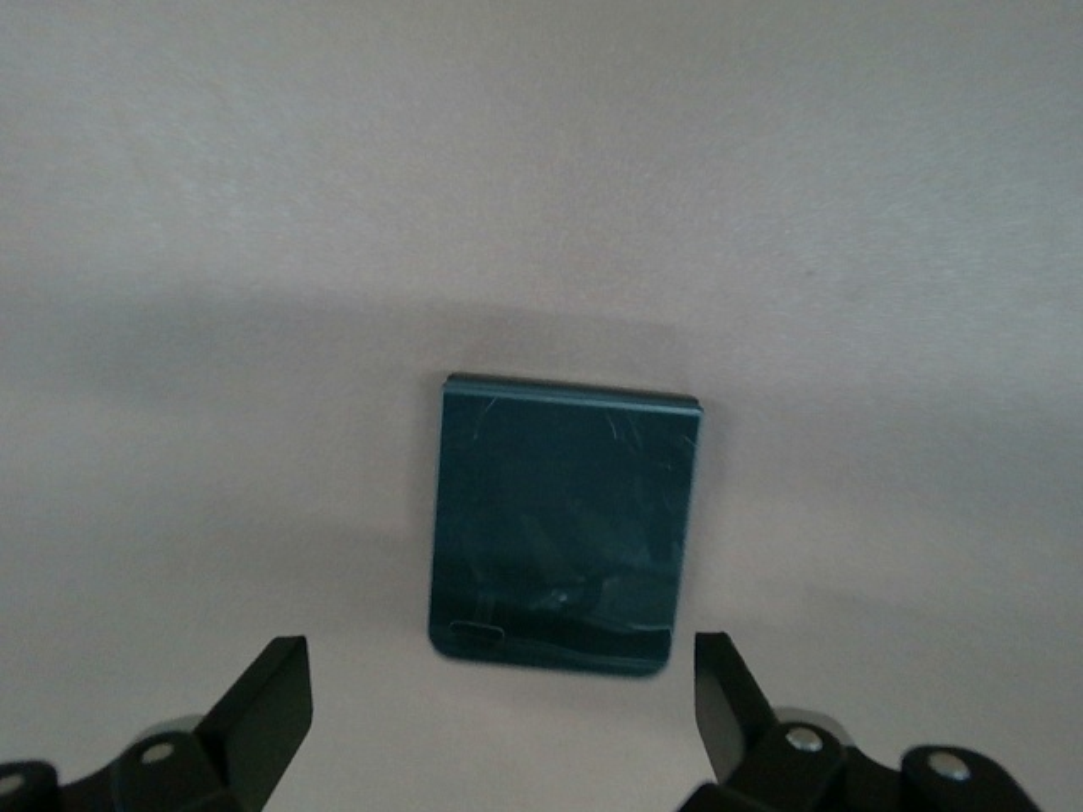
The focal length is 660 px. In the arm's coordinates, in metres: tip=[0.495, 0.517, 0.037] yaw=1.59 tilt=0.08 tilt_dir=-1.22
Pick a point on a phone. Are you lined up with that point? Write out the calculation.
Phone: pixel (566, 525)
Spot straight below the gripper: (512, 609)
Gap right in the image ≈ 0.015 m
Gap up in the image ≈ 0.025 m
Image right, in the arm's axes = (cos(yaw), sin(yaw)) = (cos(1.59), sin(1.59)) = (-0.019, 1.000)
Image up, in the arm's axes = (-sin(yaw), cos(yaw)) = (-1.000, -0.019)
Move = gap right × image right + gap up × image up = 0.015 × (-0.019, 1.000) + 0.025 × (-1.000, -0.019) = (-0.025, 0.015) m
New position = tip + move = (0.495, 0.517) + (-0.025, 0.015) = (0.470, 0.532) m
Length of the move = √((-0.025)² + 0.015²) = 0.029 m
Lined up (within 0.02 m)? 0.029 ≥ 0.02, so no
